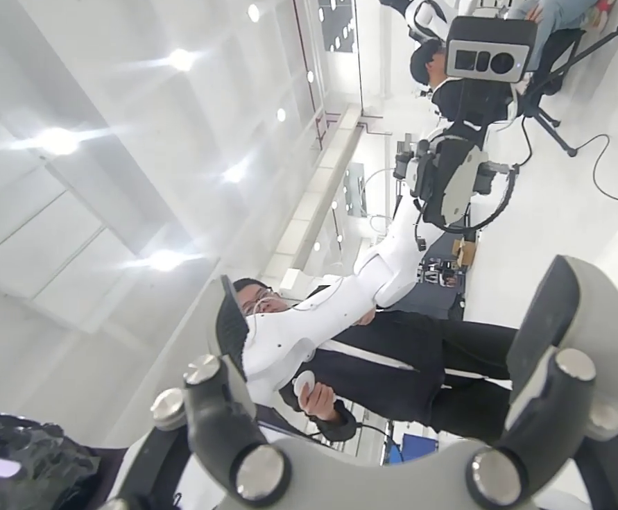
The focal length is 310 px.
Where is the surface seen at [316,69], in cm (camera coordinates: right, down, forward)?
(20.3, -332.8, 566.8)

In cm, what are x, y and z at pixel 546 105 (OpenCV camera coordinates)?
(200.0, -127.3, 222.4)

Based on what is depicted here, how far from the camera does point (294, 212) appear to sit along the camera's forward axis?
570.3 cm

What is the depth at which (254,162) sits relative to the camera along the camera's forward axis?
5035mm

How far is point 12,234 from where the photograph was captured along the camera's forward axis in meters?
3.405

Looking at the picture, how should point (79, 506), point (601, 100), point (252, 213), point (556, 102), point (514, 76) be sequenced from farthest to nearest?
point (252, 213)
point (556, 102)
point (601, 100)
point (79, 506)
point (514, 76)

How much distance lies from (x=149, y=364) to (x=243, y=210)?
2321 mm

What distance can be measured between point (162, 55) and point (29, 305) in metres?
2.838

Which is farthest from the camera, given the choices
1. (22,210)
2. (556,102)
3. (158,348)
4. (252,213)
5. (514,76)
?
(252,213)

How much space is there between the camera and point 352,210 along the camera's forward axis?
19.178 ft

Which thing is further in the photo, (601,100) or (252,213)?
(252,213)

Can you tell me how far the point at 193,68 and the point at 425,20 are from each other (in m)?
2.983

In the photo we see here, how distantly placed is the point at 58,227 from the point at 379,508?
4.258 m

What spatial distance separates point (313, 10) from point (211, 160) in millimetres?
3177

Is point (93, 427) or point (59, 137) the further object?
point (93, 427)

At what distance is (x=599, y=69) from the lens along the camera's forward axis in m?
1.512

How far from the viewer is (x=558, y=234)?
1.790 metres

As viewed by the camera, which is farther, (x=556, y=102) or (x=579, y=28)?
(x=556, y=102)

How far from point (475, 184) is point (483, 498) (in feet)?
0.777

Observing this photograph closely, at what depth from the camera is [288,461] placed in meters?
0.062

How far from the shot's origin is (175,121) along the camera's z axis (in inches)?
160.48

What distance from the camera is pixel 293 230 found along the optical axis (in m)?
5.521

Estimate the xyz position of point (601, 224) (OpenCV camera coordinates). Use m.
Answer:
(1.556, -0.164, 1.335)
